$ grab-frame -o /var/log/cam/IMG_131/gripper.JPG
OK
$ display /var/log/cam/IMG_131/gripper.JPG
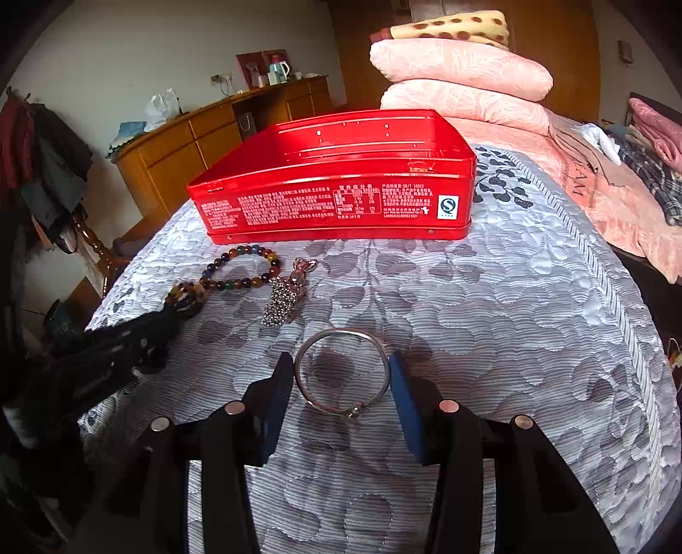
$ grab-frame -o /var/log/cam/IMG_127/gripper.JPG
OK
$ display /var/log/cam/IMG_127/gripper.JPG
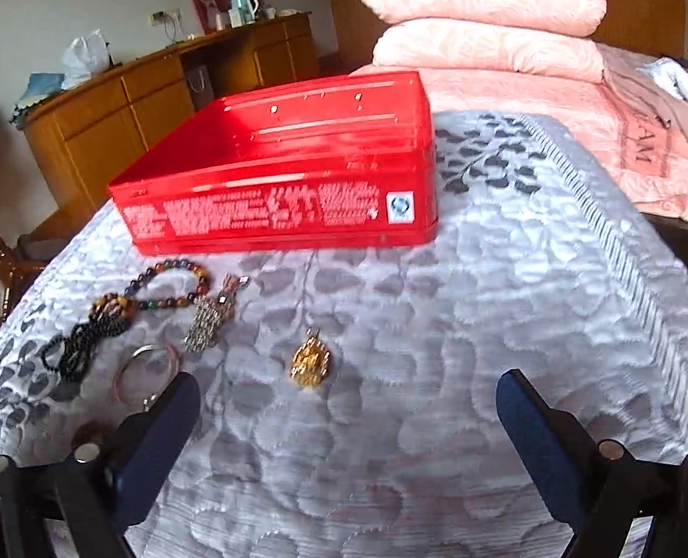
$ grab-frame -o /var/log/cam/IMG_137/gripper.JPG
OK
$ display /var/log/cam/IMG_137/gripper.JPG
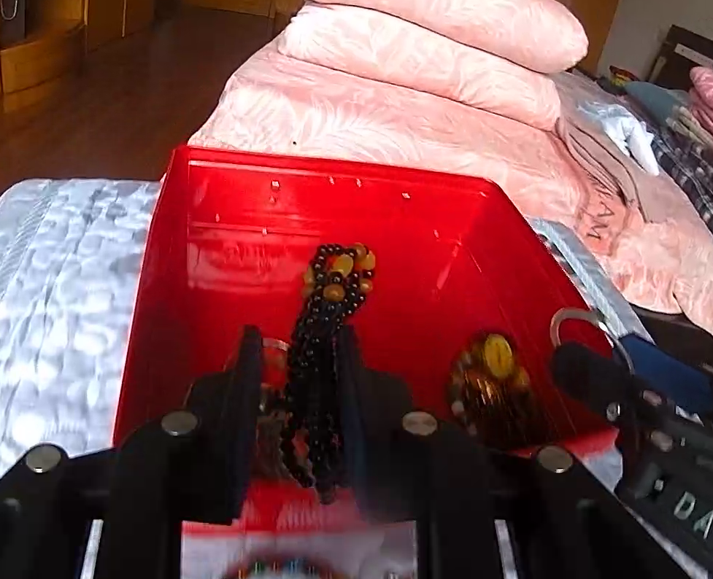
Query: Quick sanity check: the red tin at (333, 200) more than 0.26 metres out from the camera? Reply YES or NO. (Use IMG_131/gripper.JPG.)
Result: NO.
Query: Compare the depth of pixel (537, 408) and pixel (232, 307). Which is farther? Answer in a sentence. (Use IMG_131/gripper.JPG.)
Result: Comparing how far pixel (537, 408) and pixel (232, 307) are from the camera, the farther is pixel (232, 307).
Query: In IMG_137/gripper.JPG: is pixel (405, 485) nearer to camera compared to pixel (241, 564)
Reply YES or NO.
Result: YES.
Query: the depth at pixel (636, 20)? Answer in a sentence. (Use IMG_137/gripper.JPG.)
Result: Pixel (636, 20) has a depth from the camera of 2.355 metres.
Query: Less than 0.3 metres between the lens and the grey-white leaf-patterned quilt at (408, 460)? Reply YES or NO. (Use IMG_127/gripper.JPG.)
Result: YES.
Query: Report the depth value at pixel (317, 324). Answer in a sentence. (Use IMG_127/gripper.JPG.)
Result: Pixel (317, 324) has a depth from the camera of 0.200 metres.
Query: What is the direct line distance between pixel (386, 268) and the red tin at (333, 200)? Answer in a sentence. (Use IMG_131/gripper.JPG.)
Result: The vector from pixel (386, 268) to the red tin at (333, 200) has a length of 0.064 metres.
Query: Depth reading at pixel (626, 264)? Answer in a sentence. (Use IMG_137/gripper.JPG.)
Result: Seen from the camera, pixel (626, 264) lies at a depth of 0.844 metres.
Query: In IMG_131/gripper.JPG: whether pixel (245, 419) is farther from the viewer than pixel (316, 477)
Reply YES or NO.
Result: NO.
